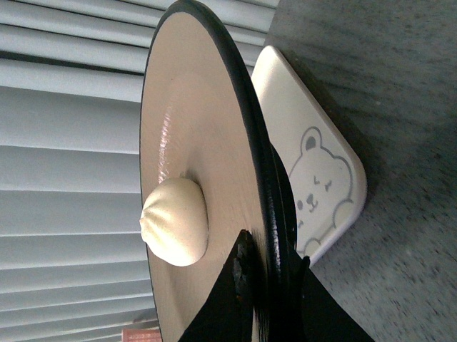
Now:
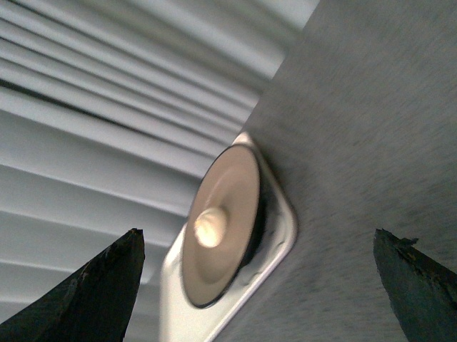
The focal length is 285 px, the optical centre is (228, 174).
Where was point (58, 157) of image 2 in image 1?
[57, 124]
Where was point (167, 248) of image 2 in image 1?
hidden
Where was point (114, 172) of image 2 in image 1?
[125, 129]
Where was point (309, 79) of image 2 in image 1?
out of view
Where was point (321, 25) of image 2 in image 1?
out of view
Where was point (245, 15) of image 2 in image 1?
out of view
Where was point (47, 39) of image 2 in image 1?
out of view
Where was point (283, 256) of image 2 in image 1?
[348, 223]
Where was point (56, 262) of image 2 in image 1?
[101, 228]
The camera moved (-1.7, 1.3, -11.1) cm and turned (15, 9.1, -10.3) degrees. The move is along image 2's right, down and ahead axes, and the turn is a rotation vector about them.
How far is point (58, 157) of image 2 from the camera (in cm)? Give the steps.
In image 1: (57, 124)
Lens distortion: small
Corrected for the turn = (57, 124) rotated by (-15, -9.1, 10.3) degrees = (1, 161)
Shift in x = 1 - 58 = -57 px
Pixels from centre = 1 - 228 = -227 px
Depth = (focal length × move right - pixels from centre × move ahead) / shift = (285 × (-1.7) - (-227) × (-11.1)) / (-57) = (-484.5 - 2519.7) / (-57) = -3004.2 / (-57) = 52.7 cm
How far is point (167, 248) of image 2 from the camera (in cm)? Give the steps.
In image 1: hidden, so can't triangulate
Depth ≈ 72.0 cm
